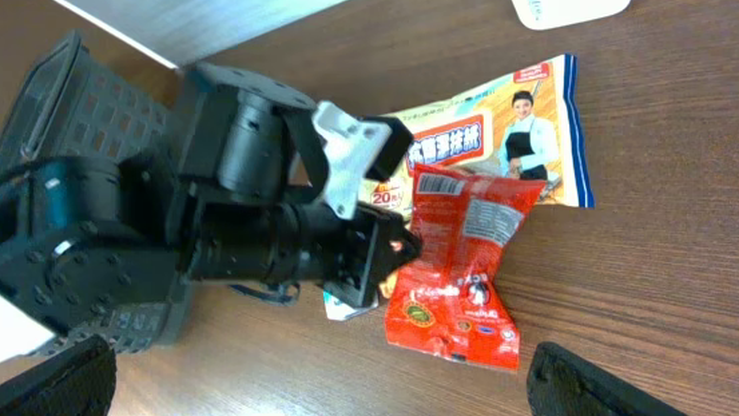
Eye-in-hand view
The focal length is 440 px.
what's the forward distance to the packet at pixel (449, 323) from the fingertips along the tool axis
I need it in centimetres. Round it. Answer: 21 centimetres
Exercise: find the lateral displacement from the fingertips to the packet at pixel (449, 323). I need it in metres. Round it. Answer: right: 0.11 metres
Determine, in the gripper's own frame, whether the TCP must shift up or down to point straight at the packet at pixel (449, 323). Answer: down
